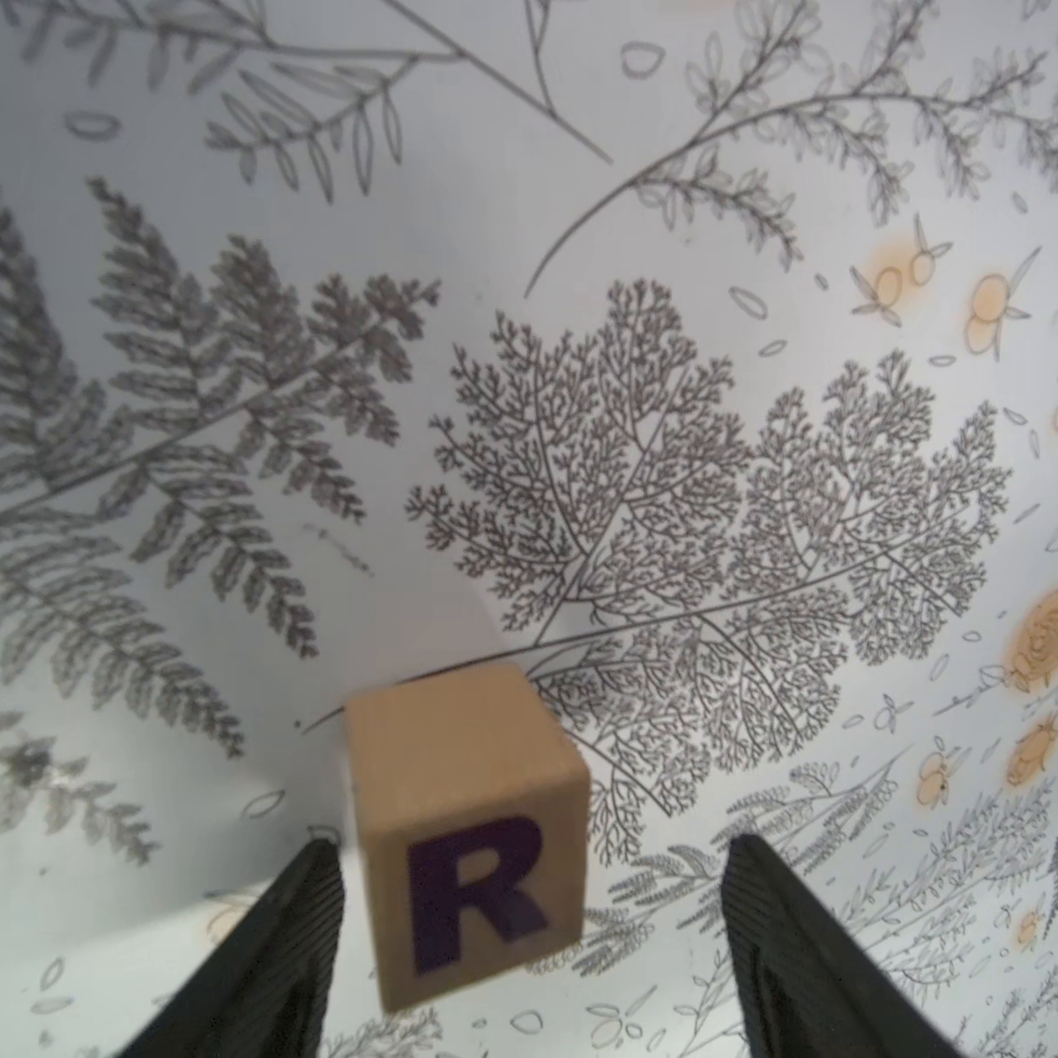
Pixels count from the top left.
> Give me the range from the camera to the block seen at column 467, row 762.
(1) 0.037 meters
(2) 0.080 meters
(2) 0.080 meters
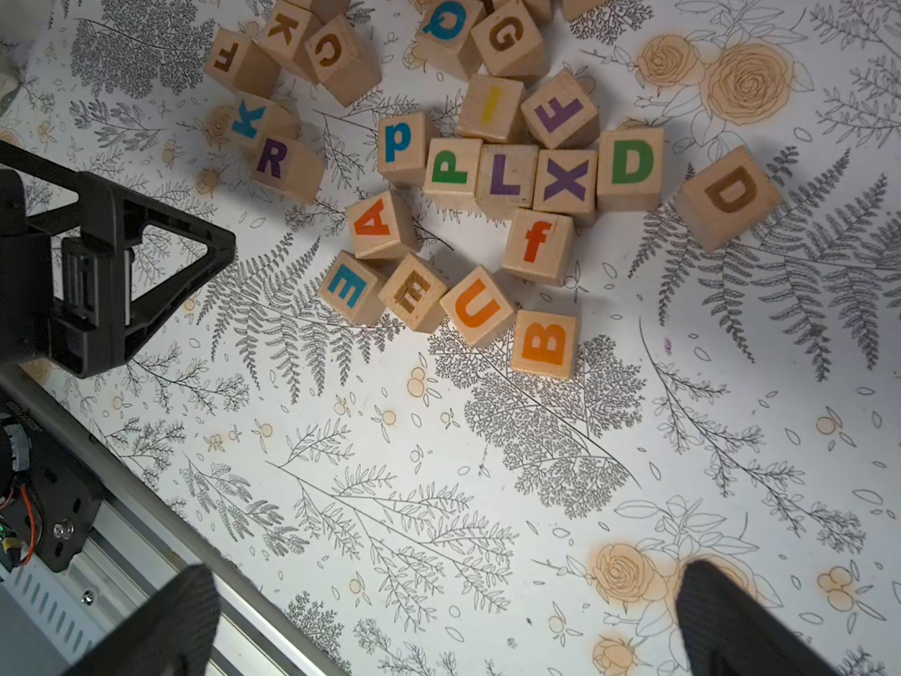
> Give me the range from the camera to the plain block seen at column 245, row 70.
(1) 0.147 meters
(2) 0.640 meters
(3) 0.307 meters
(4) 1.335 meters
(3) 0.307 meters
